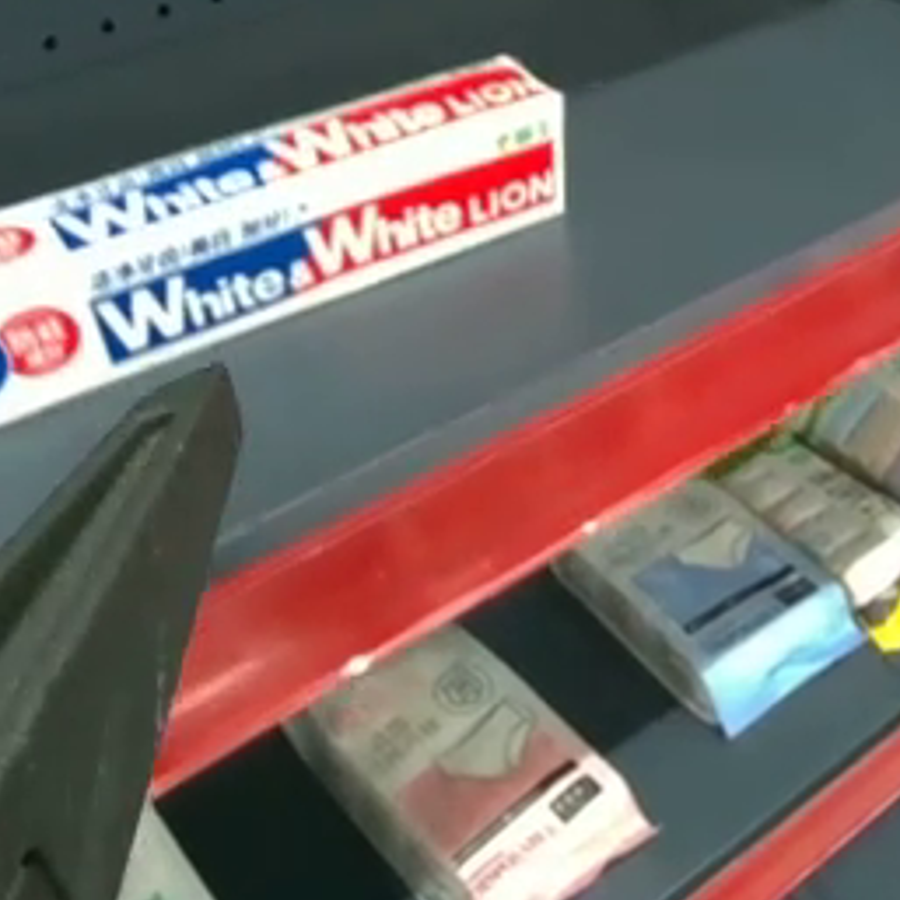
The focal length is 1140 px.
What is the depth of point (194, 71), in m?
0.455
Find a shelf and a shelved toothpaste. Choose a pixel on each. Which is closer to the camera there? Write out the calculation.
Shelf: at (814, 124), depth ≈ 40.5 cm
Shelved toothpaste: at (201, 250), depth ≈ 29.8 cm
Compare the depths: 29.8 < 40.5
Closer: shelved toothpaste
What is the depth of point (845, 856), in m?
1.019
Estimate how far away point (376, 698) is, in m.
0.663
